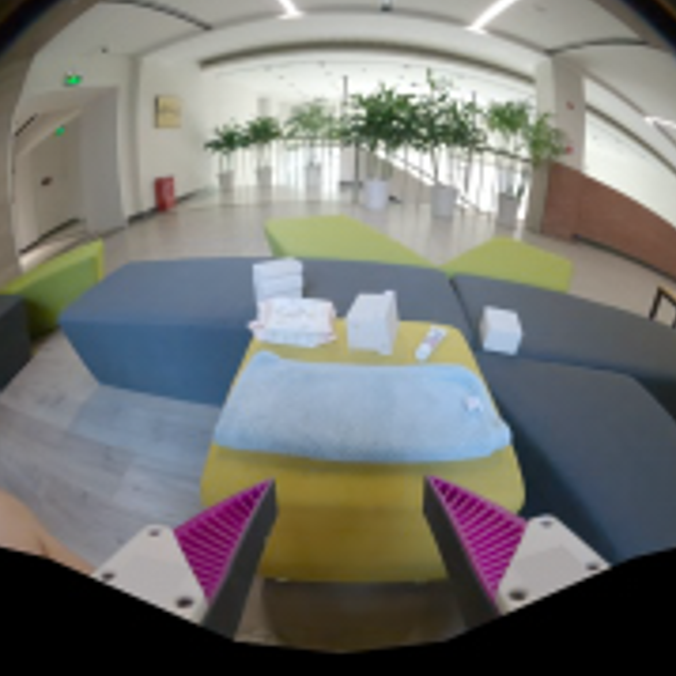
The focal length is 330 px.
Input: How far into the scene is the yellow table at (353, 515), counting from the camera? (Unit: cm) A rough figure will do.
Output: About 33 centimetres.
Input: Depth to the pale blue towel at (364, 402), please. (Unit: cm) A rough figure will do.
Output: It's roughly 43 centimetres from the lens.
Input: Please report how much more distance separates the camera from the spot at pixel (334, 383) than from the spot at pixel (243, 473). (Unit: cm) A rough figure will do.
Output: About 11 centimetres further away.
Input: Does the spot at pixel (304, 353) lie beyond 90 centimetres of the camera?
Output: No.
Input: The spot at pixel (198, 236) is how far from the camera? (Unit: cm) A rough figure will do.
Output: I'd estimate 316 centimetres.
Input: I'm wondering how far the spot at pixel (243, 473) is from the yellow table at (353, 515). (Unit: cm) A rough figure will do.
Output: It's about 14 centimetres.
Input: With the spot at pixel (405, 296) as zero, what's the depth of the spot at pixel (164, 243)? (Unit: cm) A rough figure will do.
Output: My estimate is 213 centimetres.
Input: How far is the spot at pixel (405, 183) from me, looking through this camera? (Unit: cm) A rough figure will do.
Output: Approximately 463 centimetres.
